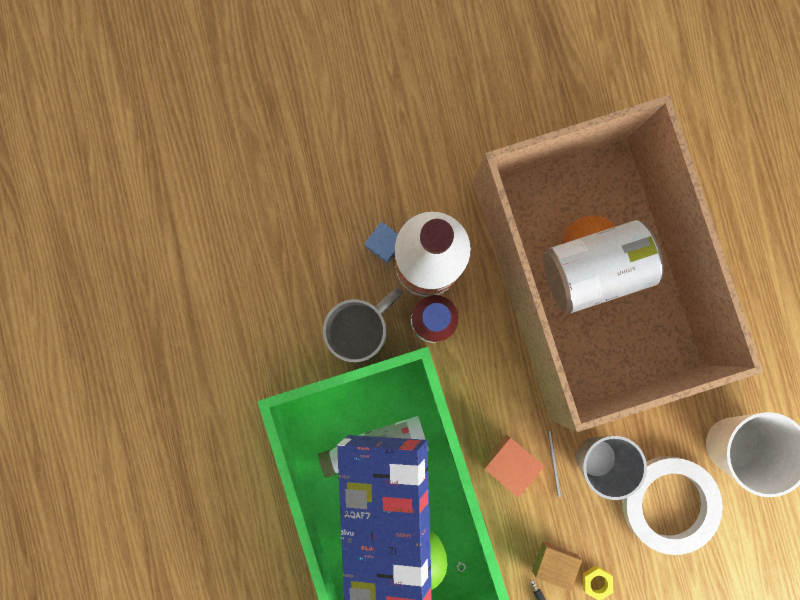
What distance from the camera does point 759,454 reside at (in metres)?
1.121

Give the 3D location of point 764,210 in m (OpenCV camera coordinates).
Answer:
(0.439, -0.108, 1.149)

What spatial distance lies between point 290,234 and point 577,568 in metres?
0.515

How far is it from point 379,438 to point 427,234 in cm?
28.1

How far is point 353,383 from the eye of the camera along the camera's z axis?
1134 mm

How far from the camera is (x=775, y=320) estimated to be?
114.2cm

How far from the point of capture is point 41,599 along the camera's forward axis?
1.124 metres

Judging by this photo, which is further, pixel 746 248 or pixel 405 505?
pixel 746 248

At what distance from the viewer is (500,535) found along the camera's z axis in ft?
3.700

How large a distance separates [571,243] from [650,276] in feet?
0.295

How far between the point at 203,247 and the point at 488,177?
363 mm

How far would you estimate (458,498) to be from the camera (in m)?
1.127

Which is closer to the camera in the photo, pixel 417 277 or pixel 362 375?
pixel 417 277

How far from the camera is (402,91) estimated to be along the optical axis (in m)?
1.156

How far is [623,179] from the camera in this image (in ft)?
3.764

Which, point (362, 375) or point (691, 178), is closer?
point (691, 178)

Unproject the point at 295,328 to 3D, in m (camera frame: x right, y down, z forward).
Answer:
(-0.125, 0.034, 1.141)

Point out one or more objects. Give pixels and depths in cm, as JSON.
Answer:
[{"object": "block", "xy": [382, 242], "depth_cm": 111.2}, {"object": "can", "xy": [603, 266], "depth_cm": 99.6}]
